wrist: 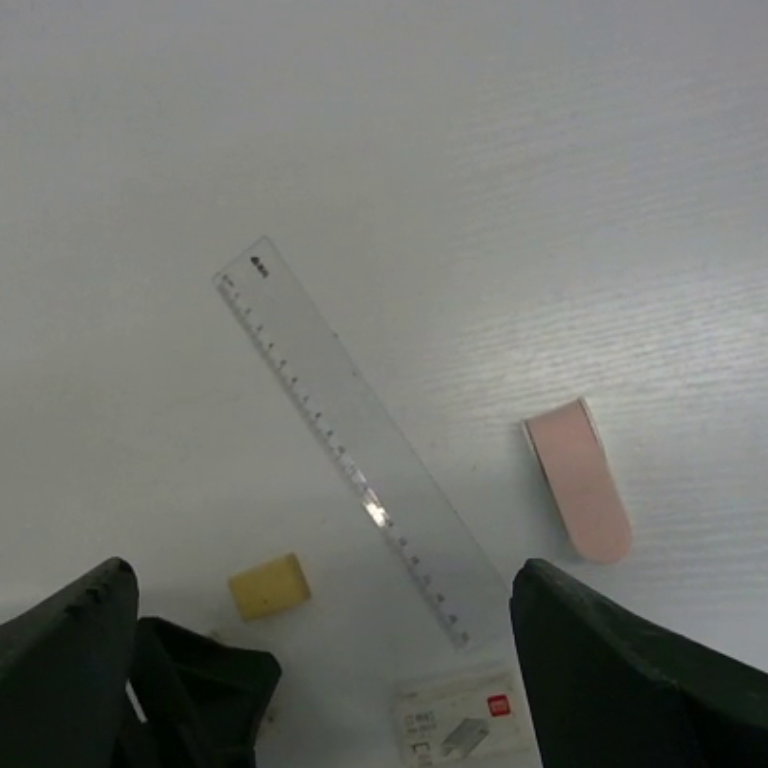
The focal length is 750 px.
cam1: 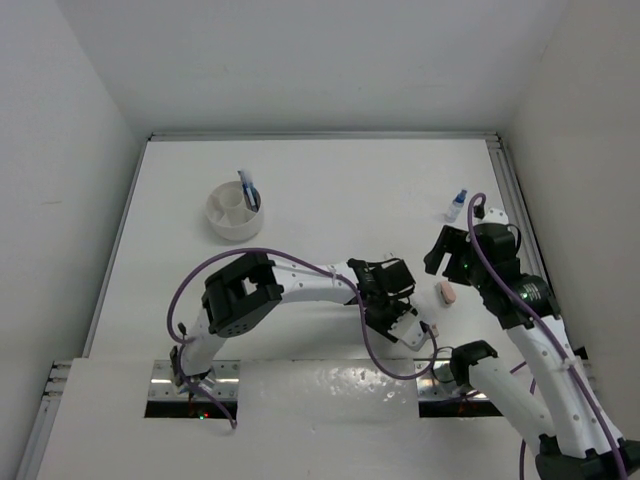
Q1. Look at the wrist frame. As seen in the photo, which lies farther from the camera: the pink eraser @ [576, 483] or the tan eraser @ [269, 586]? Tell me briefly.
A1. I'd go with the tan eraser.

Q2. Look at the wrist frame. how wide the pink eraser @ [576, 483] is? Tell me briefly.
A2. Somewhere near 24 mm.

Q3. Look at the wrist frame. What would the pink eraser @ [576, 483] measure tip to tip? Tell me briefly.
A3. My estimate is 63 mm.

